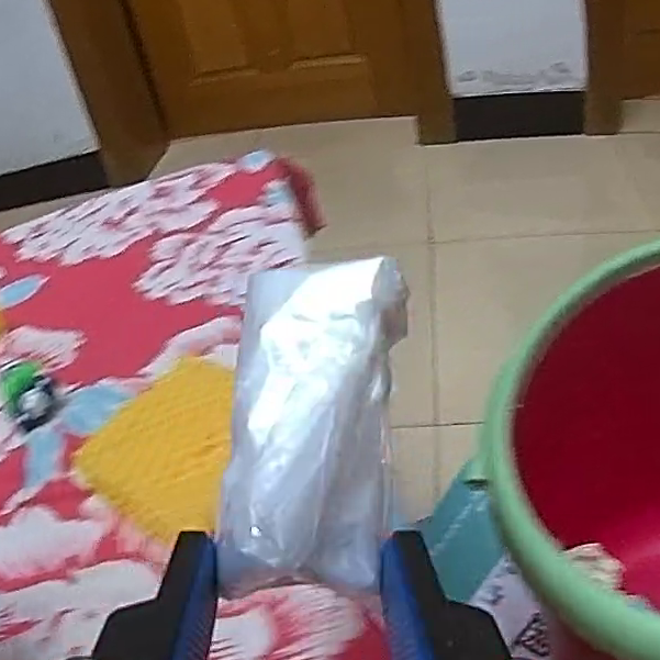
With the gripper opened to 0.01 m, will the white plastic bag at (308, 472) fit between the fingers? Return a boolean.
false

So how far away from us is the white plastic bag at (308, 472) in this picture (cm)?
12.1 cm

